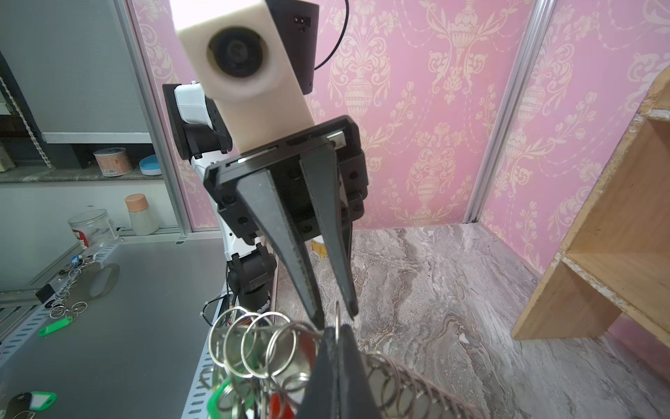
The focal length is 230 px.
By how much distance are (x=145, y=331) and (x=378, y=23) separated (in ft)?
2.762

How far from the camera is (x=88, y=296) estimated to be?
0.531 metres

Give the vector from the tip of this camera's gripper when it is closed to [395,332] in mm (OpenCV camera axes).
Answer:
(124, 201, 400)

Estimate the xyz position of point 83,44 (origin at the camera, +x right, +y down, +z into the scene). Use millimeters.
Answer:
(-610, -359, 566)

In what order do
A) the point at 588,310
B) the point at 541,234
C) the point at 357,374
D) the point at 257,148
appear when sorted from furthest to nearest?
the point at 541,234 > the point at 588,310 > the point at 257,148 > the point at 357,374

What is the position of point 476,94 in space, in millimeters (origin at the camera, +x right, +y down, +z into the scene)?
(426, -315, 720)

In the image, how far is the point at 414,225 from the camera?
915 mm

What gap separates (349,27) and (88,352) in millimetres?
854

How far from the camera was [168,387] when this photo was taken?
1.291ft

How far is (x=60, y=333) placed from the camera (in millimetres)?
460

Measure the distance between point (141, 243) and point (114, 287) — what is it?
0.551 feet

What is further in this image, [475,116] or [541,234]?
[475,116]

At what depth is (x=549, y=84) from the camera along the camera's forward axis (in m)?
0.635

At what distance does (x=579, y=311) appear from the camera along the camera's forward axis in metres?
0.457

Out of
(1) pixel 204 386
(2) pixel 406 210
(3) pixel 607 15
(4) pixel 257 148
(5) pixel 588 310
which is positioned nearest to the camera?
(4) pixel 257 148

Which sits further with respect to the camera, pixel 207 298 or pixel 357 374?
pixel 207 298

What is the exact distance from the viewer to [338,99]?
0.671 m

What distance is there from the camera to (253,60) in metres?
0.097

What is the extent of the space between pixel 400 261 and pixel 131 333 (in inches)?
24.97

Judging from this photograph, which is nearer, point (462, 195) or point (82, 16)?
point (82, 16)

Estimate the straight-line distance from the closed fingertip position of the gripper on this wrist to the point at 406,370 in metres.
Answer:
0.063

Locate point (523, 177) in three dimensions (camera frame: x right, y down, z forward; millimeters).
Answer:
(572, -77, 722)

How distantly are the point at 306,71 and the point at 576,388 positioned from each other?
0.647m

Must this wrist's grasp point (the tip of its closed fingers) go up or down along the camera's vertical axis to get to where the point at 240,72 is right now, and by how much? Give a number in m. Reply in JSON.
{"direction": "up", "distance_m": 0.102}

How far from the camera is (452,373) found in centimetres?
43.0

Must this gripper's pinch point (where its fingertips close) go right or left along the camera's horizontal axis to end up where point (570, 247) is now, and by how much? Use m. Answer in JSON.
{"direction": "right", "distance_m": 0.378}

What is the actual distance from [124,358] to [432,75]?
93.5 cm
